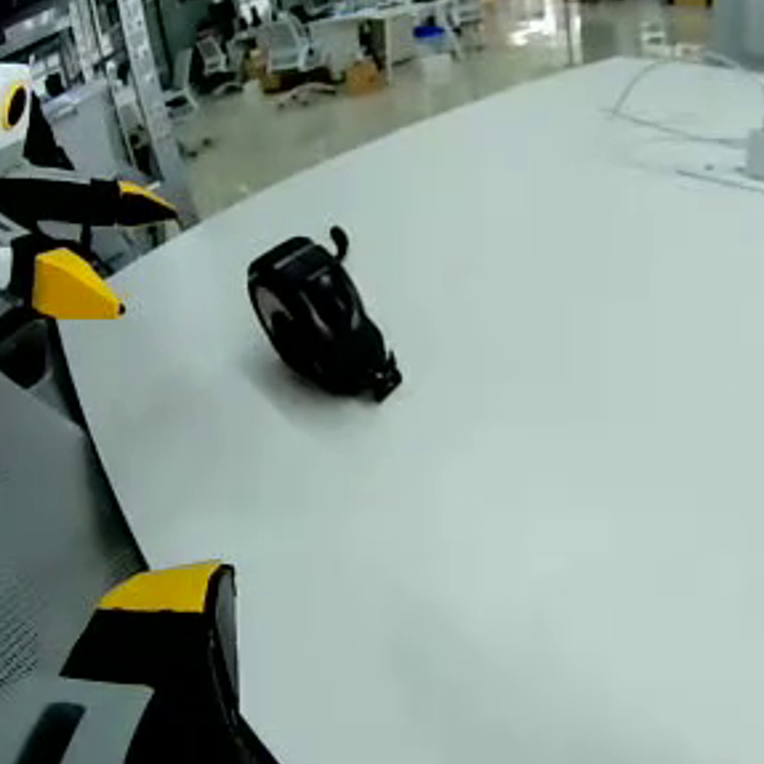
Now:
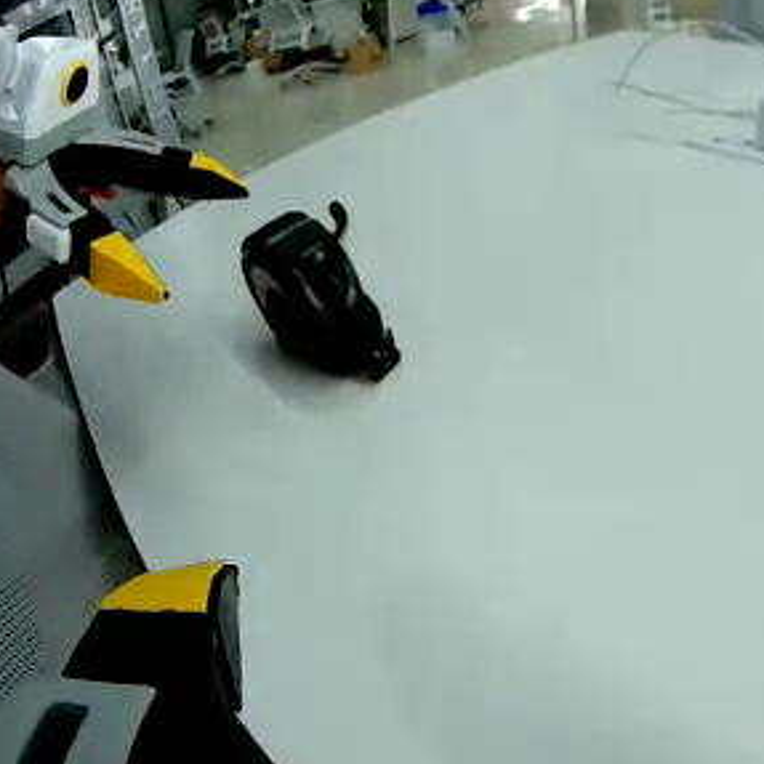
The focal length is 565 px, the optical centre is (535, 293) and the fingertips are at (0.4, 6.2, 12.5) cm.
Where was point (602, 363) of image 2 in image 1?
[598, 384]
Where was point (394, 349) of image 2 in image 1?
[395, 371]
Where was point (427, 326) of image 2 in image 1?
[430, 345]
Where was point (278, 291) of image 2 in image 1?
[284, 314]
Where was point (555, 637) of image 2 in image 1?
[552, 649]
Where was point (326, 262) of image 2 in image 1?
[331, 286]
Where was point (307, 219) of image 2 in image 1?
[312, 244]
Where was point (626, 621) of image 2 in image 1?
[623, 635]
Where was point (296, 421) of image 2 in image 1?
[300, 439]
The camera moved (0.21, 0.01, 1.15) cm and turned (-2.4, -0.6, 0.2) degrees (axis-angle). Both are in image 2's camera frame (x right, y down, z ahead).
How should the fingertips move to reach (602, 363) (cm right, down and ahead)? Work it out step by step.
Same point in image 1: (598, 384)
Lens distortion: small
With the camera's turn undone = (598, 384) rotated by (2.4, 0.6, -0.2) degrees = (604, 360)
Parallax in y = 360 - 363 = -3 px, too small to triangulate
Estimated depth ~ 31.0 cm
Right of the camera = (x - centre x) * depth / focal length = (602 - 535) * 31.0 / 565 = 3.7 cm
Down from the camera = (y - centre y) * depth / focal length = (363 - 293) * 31.0 / 565 = 3.8 cm
From the fingertips = (right, down, depth) - fingertips = (3.7, 3.8, 31.0) - (0.4, 6.2, 12.5) = (3.3, -2.4, 18.5) cm
Between the fingers? no
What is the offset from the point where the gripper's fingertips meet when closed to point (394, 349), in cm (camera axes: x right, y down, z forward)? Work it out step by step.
Same point in image 1: (395, 371)
Lens distortion: small
With the camera's turn undone = (395, 371) rotated by (2.4, 0.6, -0.2) degrees = (402, 347)
Parallax in x = 402 - 394 = 8 px, too small to triangulate
Estimated depth ~ 31.6 cm
Right of the camera ~ -8.1 cm
Down from the camera ~ 3.2 cm
From the fingertips = (right, down, depth) - fingertips = (-8.1, 3.2, 31.6) - (0.4, 6.2, 12.5) = (-8.5, -3.0, 19.1) cm
Between the fingers? no
